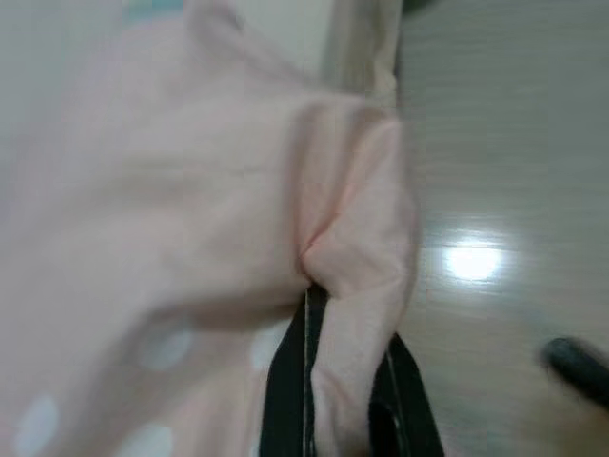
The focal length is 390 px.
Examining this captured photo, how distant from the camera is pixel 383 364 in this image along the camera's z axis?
0.241 ft

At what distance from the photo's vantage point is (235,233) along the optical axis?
10.0 cm

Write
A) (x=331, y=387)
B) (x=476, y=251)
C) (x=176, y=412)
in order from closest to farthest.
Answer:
(x=331, y=387) → (x=176, y=412) → (x=476, y=251)

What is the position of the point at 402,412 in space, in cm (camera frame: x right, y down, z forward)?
(1.6, 3.1, 6.5)

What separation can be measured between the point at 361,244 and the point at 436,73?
977mm

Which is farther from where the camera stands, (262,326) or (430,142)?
(430,142)

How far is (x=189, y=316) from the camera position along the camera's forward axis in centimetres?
9.7

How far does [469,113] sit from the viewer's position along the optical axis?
0.87m

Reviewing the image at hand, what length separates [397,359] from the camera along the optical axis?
73 mm

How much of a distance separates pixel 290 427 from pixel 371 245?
0.131ft

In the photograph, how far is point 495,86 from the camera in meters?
0.88

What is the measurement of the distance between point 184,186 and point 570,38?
1.06 metres

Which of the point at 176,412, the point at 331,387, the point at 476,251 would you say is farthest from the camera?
the point at 476,251

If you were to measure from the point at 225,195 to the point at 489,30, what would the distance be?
1065mm

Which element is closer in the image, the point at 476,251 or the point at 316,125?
the point at 316,125

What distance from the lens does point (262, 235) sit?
0.10 m

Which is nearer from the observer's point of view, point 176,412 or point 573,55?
point 176,412

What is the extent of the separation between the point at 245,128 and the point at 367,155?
36 millimetres

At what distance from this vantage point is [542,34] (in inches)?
35.09

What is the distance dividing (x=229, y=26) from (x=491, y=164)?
778mm

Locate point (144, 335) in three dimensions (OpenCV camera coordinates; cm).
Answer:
(-4.0, 2.7, 9.6)

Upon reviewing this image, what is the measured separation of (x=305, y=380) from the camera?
71mm

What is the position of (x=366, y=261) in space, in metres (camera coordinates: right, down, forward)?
(0.013, 0.007, 0.085)
